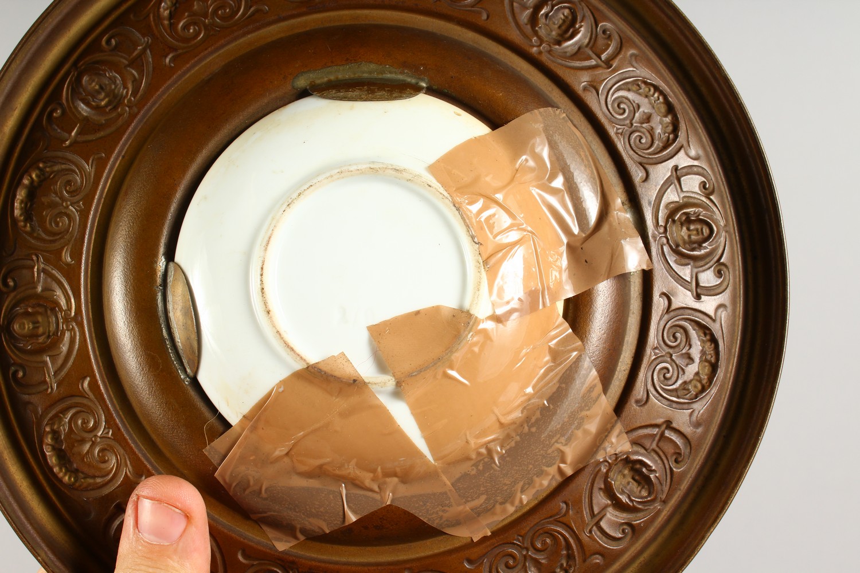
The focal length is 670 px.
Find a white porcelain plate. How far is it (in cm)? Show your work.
Pixel: (324, 242)
Endpoints: (198, 378), (450, 105)
Span in the image = √((450 − 198)² + (378 − 105)²) = 372 px
Real span ≈ 10.6 cm
Distance = focal length × real span ÷ span in the image = 670 × 10.6 ÷ 372 = 19.1 cm
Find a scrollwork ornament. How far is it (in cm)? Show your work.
Pixel: (691, 232)
Endpoints: (679, 167), (701, 297)
Span in the image = √((701 − 679)² + (297 − 167)²) = 132 px
Real span ≈ 4.1 cm
Distance = focal length × real span ÷ span in the image = 670 × 4.1 ÷ 132 = 20.8 cm
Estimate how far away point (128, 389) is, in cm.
20.0
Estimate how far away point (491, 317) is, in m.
0.192
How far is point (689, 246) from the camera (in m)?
0.205
